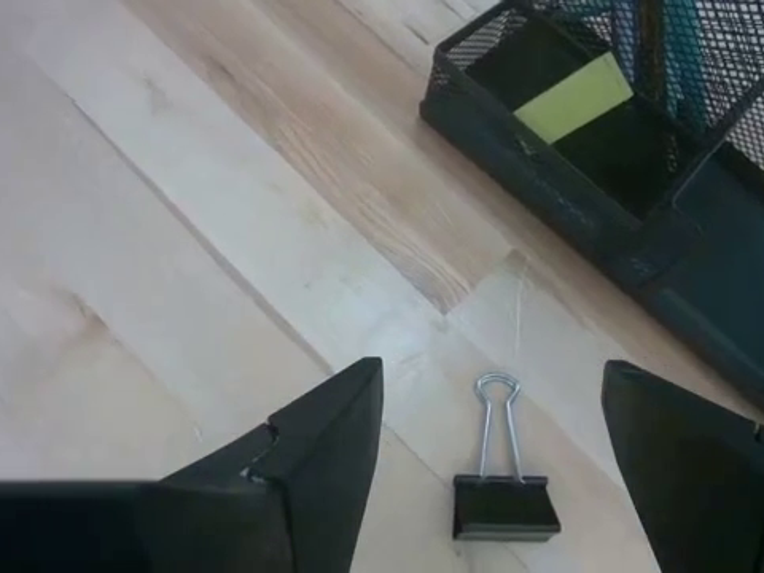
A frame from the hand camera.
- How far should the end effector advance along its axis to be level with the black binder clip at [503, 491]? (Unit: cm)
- 4.4 centimetres
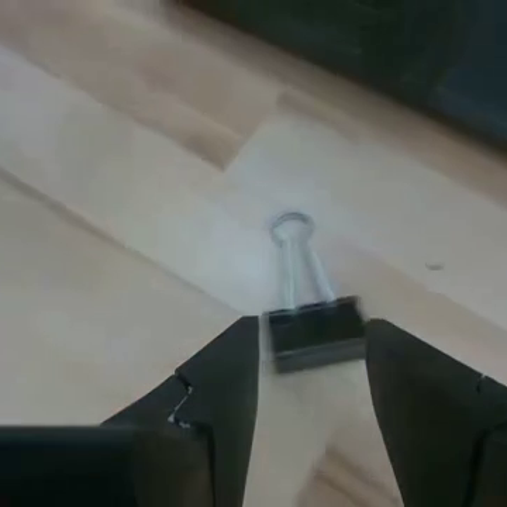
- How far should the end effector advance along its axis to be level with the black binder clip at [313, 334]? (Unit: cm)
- 3.6 centimetres
